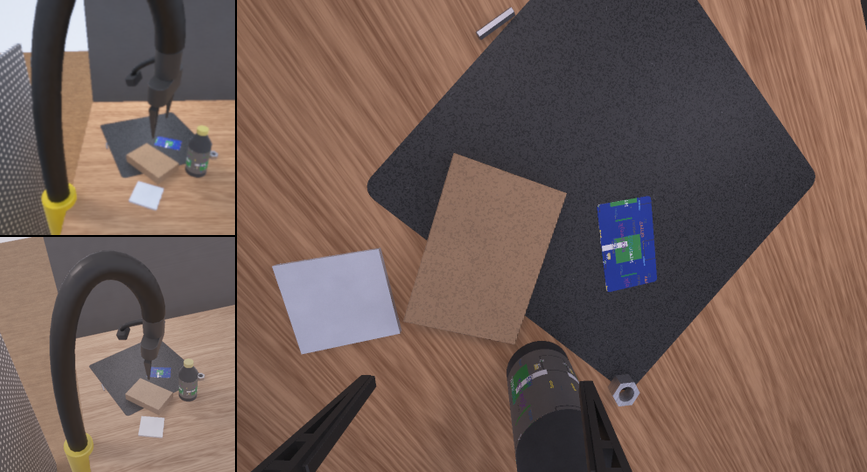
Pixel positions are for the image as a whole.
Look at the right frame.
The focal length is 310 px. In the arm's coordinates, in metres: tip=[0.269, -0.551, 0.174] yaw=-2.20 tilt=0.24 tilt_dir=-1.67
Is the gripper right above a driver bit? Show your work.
Driver bit: pixel (495, 23)
Going straight down, the gripper lands at: (481, 281)
Offset right in the picture ≈ 0.011 m
Offset up in the picture ≈ 0.194 m
Picture right, in the arm's axes = (cos(yaw), sin(yaw)) = (cos(-2.20), sin(-2.20)) = (-0.589, -0.808)
Picture up, in the arm's axes = (-sin(yaw), cos(yaw)) = (0.808, -0.589)
Move = offset right × picture right + offset up × picture up = 0.011 × (-0.589, -0.808) + 0.194 × (0.808, -0.589) = (0.150, -0.123) m
Target = tip + move = (0.269, -0.551) + (0.150, -0.123) = (0.419, -0.674) m
Length of the move = √(0.150² + (-0.123)²) = 0.194 m
Lined up (within 0.02 m)? 0.194 ≥ 0.02, so no
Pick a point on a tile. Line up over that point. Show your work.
Tile: pixel (338, 299)
Going straight down, the gripper lands at: (481, 281)
Offset right in the picture ≈ -0.111 m
Offset up in the picture ≈ -0.019 m
Picture right, in the arm's axes = (cos(yaw), sin(yaw)) = (cos(-2.20), sin(-2.20)) = (-0.589, -0.808)
Picture up, in the arm's axes = (-sin(yaw), cos(yaw)) = (0.808, -0.589)
Move = offset right × picture right + offset up × picture up = -0.111 × (-0.589, -0.808) + (-0.019) × (0.808, -0.589) = (0.050, 0.101) m
Target = tip + move = (0.269, -0.551) + (0.050, 0.101) = (0.319, -0.450) m
Length of the move = √(0.050² + 0.101²) = 0.113 m
Already lined up (within 0.02 m)? 0.113 ≥ 0.02, so no
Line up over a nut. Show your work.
Nut: pixel (625, 394)
Going straight down, the gripper lands at: (481, 281)
Offset right in the picture ≈ 0.146 m
Offset up in the picture ≈ -0.136 m
Picture right, in the arm's axes = (cos(yaw), sin(yaw)) = (cos(-2.20), sin(-2.20)) = (-0.589, -0.808)
Picture up, in the arm's axes = (-sin(yaw), cos(yaw)) = (0.808, -0.589)
Move = offset right × picture right + offset up × picture up = 0.146 × (-0.589, -0.808) + (-0.136) × (0.808, -0.589) = (-0.196, -0.038) m
Target = tip + move = (0.269, -0.551) + (-0.196, -0.038) = (0.073, -0.589) m
Length of the move = √((-0.196)² + (-0.038)²) = 0.200 m
Already lined up (within 0.02 m)? 0.200 ≥ 0.02, so no
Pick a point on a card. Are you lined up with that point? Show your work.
Card: pixel (627, 243)
Going straight down, the gripper lands at: (481, 281)
Offset right in the picture ≈ 0.136 m
Offset up in the picture ≈ 0.024 m
Picture right, in the arm's axes = (cos(yaw), sin(yaw)) = (cos(-2.20), sin(-2.20)) = (-0.589, -0.808)
Picture up, in the arm's axes = (-sin(yaw), cos(yaw)) = (0.808, -0.589)
Move = offset right × picture right + offset up × picture up = 0.136 × (-0.589, -0.808) + 0.024 × (0.808, -0.589) = (-0.061, -0.124) m
Target = tip + move = (0.269, -0.551) + (-0.061, -0.124) = (0.208, -0.675) m
Length of the move = √((-0.061)² + (-0.124)²) = 0.138 m
Lined up (within 0.02 m)? 0.138 ≥ 0.02, so no
